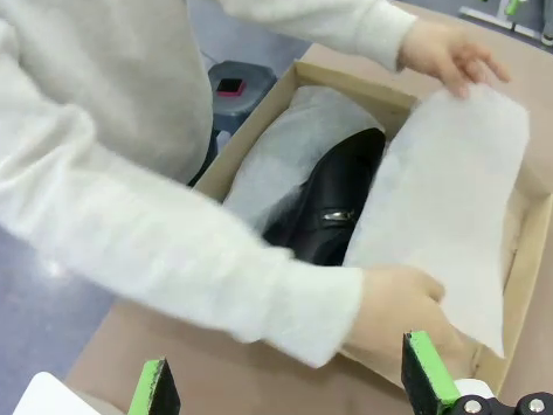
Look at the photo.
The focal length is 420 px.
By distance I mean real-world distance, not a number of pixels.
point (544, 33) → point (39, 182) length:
249.0 cm.
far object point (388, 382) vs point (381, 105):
Point (381, 105).
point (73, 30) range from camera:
37.1 cm.
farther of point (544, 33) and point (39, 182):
Point (544, 33).
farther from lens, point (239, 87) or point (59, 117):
Point (239, 87).
